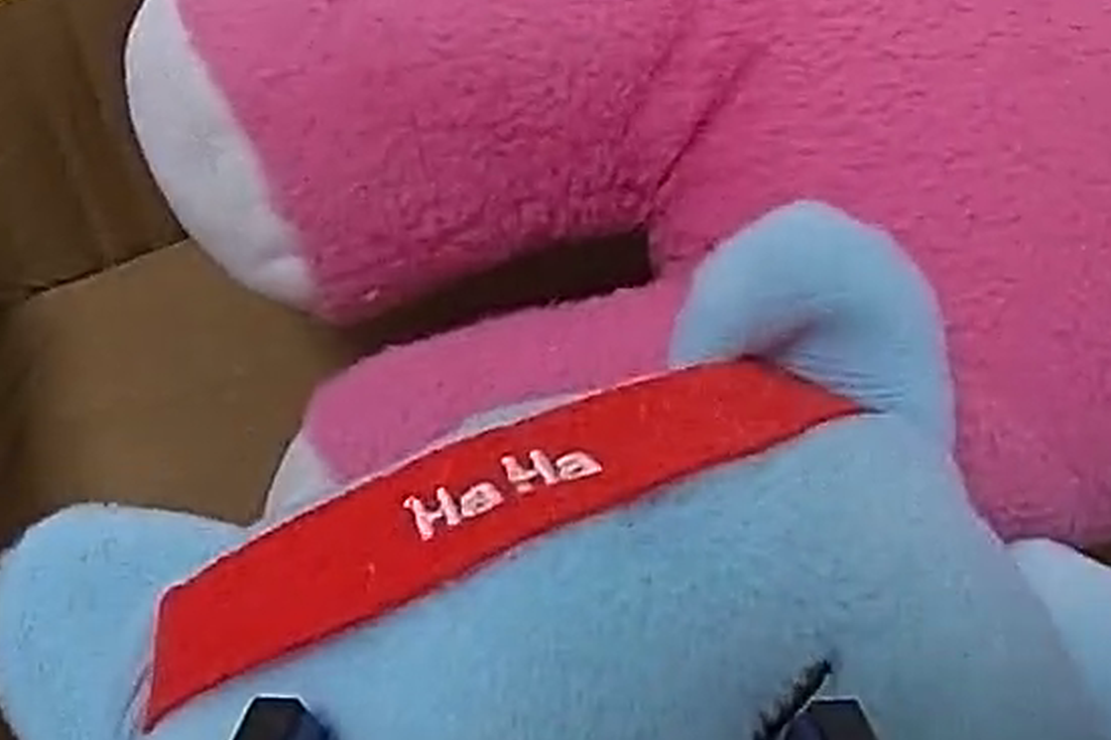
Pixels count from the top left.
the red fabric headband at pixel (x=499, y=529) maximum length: 8 cm.
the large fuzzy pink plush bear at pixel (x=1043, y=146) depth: 19 cm.
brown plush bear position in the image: Not in view.
